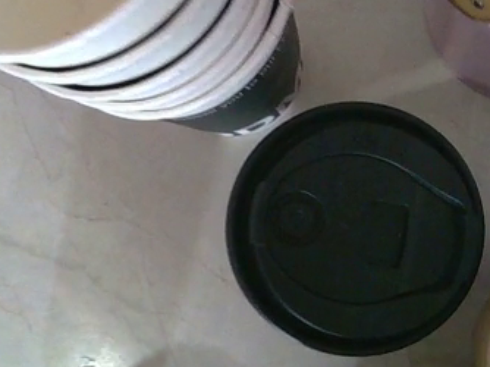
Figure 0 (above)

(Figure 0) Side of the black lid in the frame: right.
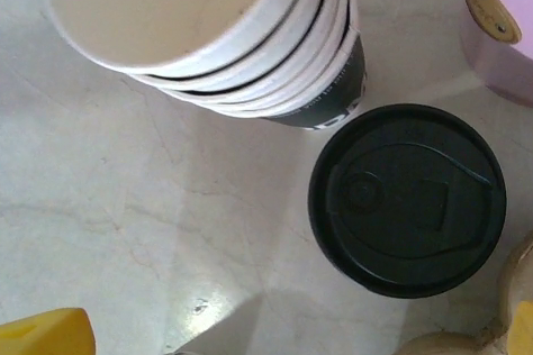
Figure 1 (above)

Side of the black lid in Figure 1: right.
